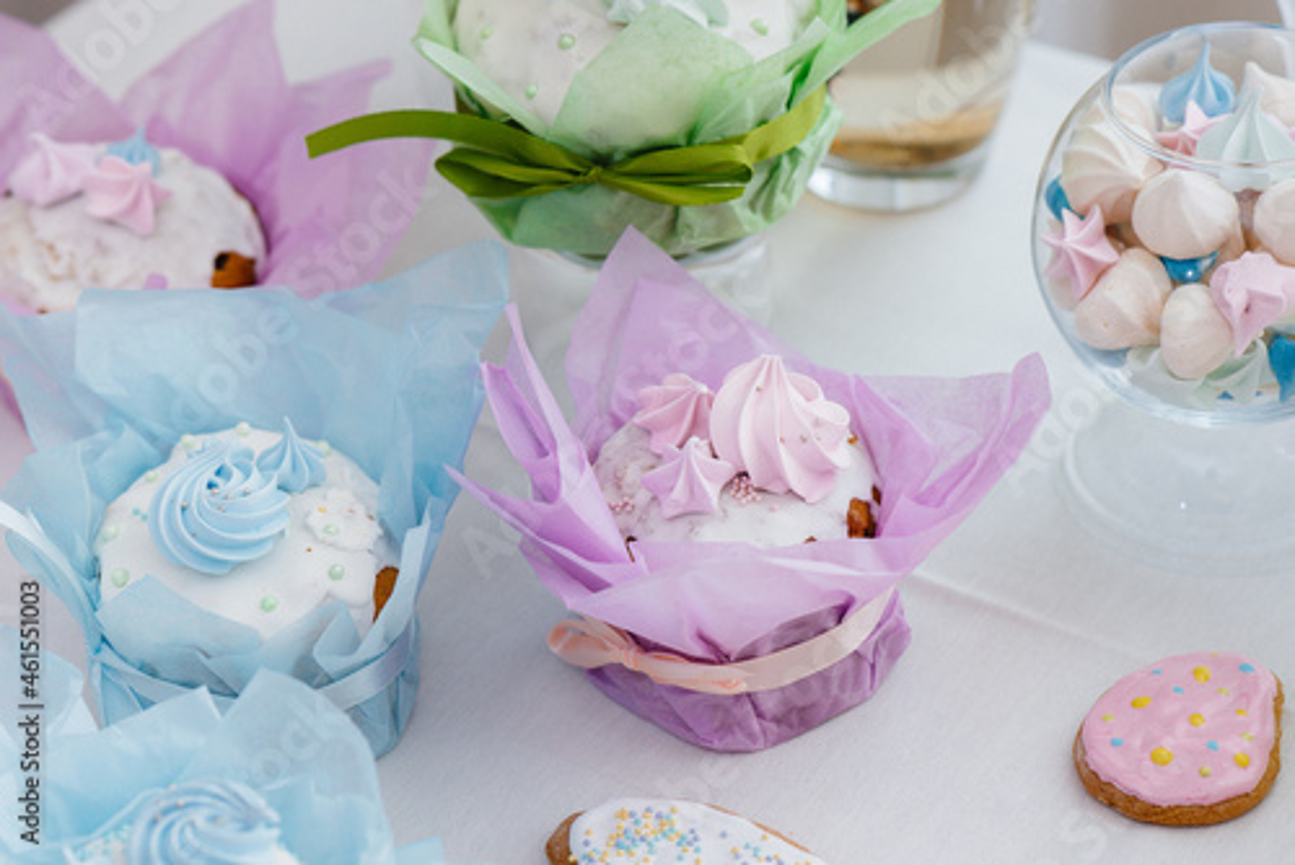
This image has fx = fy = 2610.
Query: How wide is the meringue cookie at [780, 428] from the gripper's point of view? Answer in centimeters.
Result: 4.3 centimeters
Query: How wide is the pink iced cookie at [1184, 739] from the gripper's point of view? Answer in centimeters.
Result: 5.9 centimeters
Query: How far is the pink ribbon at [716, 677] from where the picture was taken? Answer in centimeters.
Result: 73.6 centimeters
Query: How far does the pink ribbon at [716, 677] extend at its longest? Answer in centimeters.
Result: 8.9 centimeters
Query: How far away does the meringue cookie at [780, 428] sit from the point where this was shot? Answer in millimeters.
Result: 747 millimeters
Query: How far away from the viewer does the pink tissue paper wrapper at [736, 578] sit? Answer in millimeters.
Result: 704 millimeters
